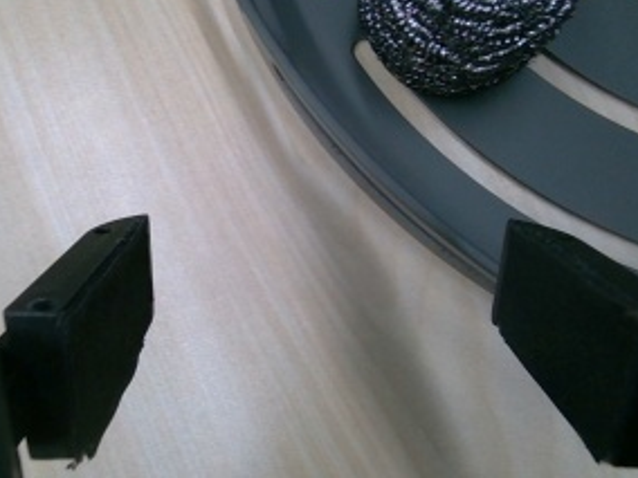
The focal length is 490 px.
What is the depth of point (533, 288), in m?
0.081
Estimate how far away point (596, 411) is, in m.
0.067
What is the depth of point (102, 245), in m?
0.084
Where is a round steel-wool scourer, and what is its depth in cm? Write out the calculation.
Position in the image: (466, 1)
Opposite edges: (360, 17), (569, 17)
Span in the image = 569 - 360 = 209 px
Physical span ≈ 5.6 cm
Distance = focal length * physical span / span in the image = 490 * 5.6 / 209 = 13.1 cm
